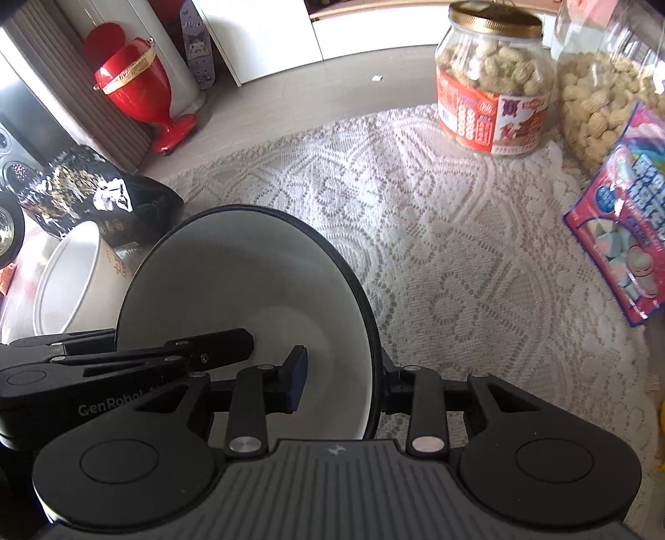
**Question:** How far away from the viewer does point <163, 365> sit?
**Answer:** 10.3 centimetres

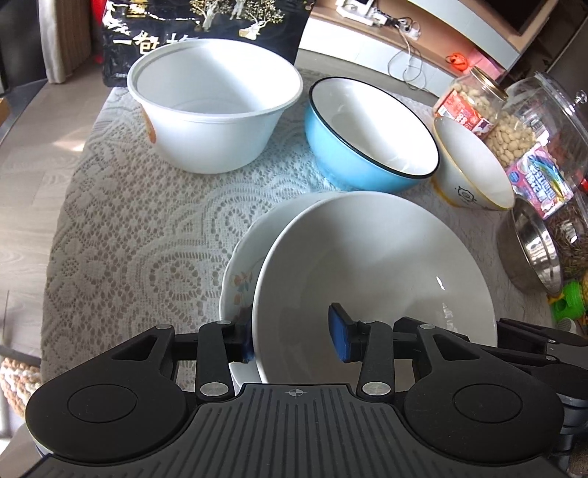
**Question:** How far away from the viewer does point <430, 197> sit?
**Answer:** 31.5 centimetres

